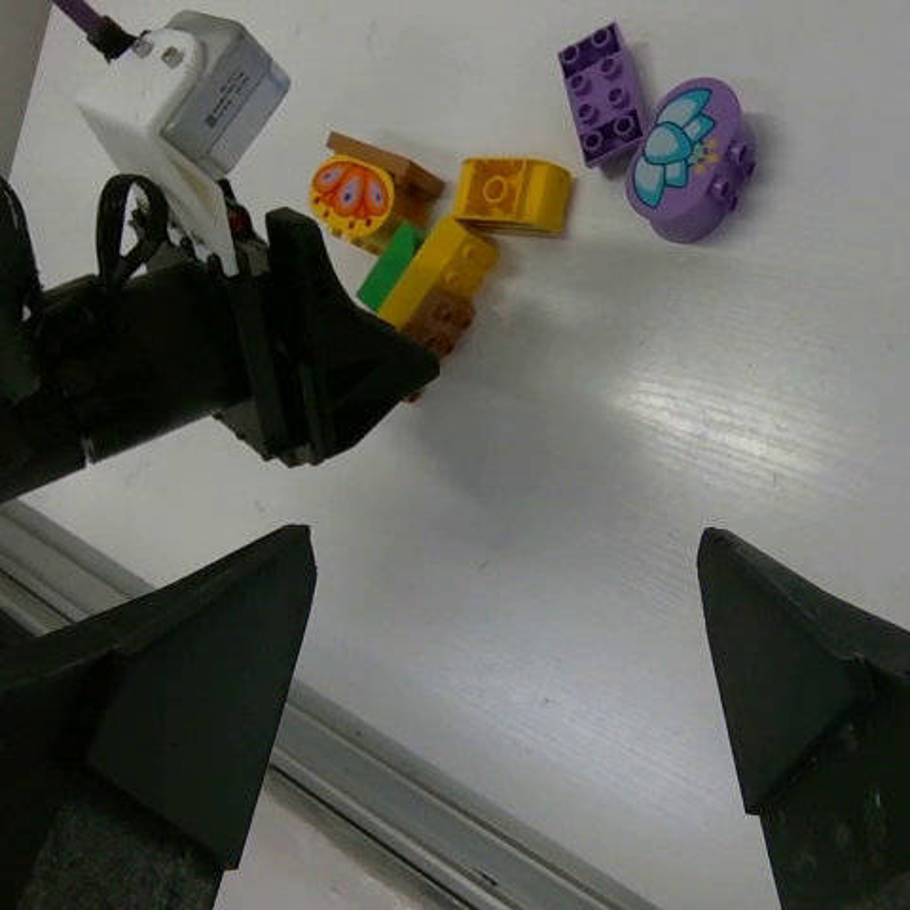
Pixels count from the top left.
<question>Checking: how far is the purple brick at (605, 99) from my camera right now? No need to be exact.</question>
<answer>About 346 millimetres.</answer>
<question>How wide do my fingers need to spread to hold the purple brick at (605, 99)? No need to be exact.</question>
<answer>About 33 millimetres.</answer>
